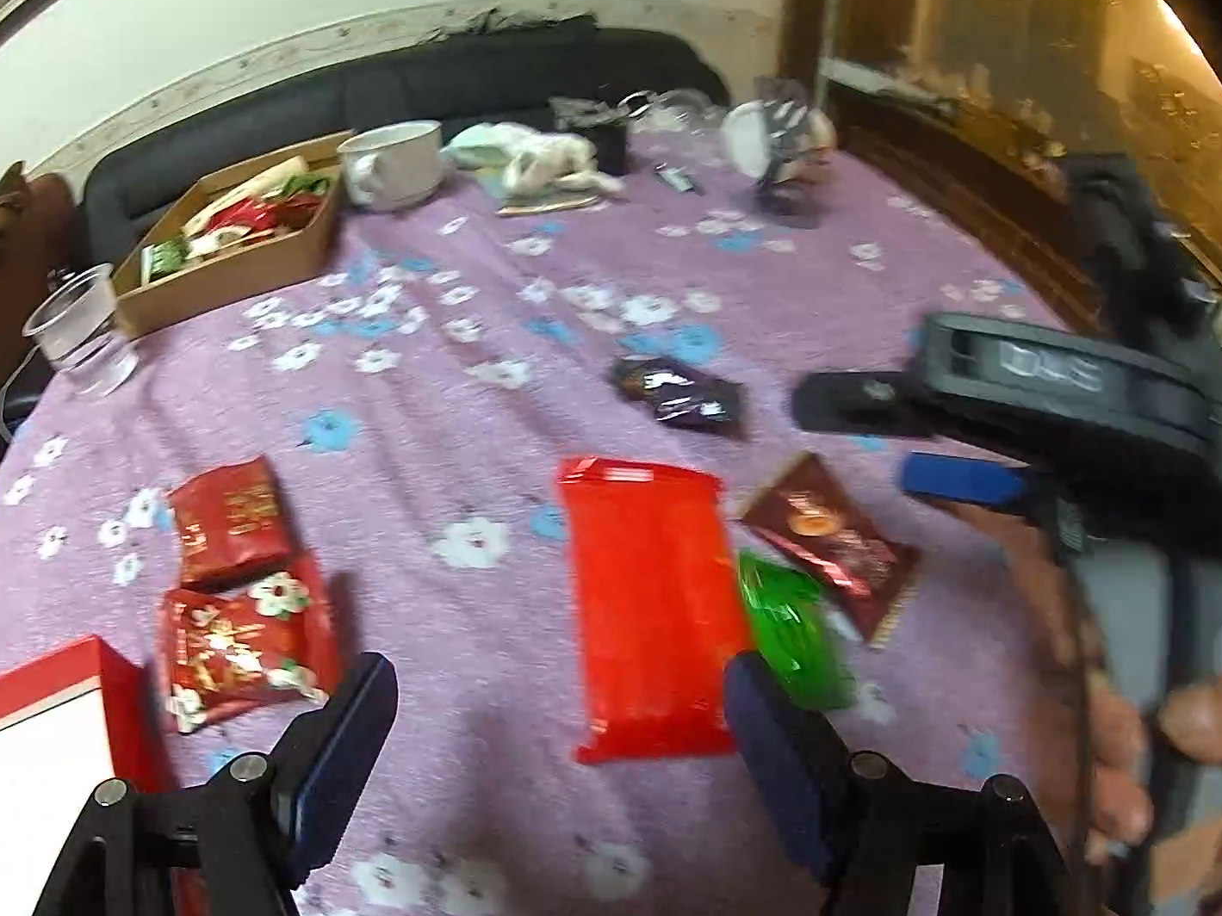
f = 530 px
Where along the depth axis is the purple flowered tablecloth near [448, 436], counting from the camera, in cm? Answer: Somewhere near 22 centimeters.
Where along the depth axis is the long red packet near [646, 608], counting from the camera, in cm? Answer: Somewhere near 16 centimeters.
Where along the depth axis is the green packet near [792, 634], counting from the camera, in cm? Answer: Somewhere near 15 centimeters.
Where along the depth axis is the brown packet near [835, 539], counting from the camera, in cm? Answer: Somewhere near 18 centimeters.
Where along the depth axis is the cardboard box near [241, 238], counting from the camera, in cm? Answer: Somewhere near 35 centimeters.
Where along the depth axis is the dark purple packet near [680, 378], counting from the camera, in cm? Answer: Somewhere near 22 centimeters.
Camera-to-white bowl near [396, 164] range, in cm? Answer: About 33 centimeters.
